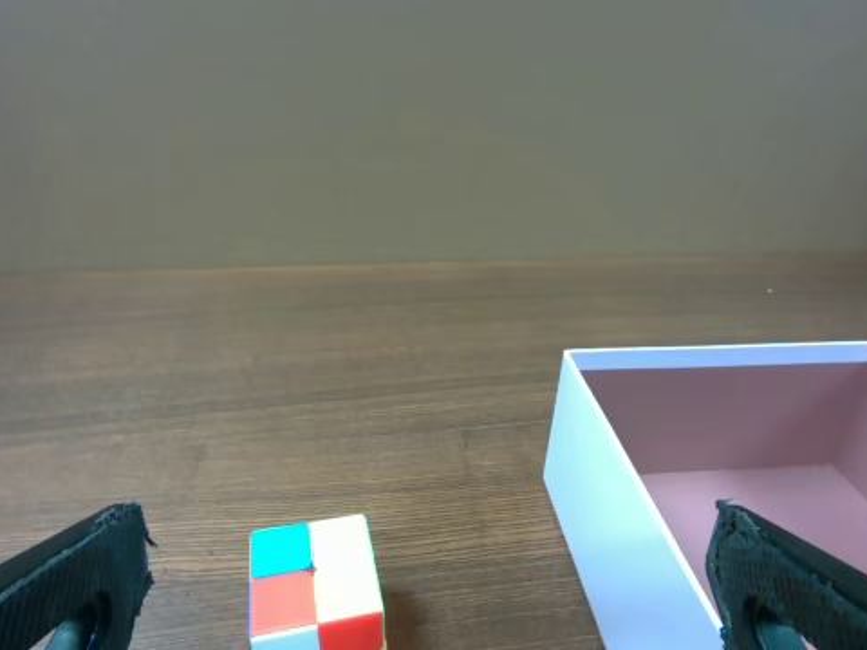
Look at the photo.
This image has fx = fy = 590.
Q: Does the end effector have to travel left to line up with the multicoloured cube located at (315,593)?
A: yes
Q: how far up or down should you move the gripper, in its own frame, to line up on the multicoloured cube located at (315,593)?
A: It's 0.118 m down in the gripper's frame.
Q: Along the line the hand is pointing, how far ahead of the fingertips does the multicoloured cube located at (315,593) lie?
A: Roughly 0.085 m ahead of the tips.
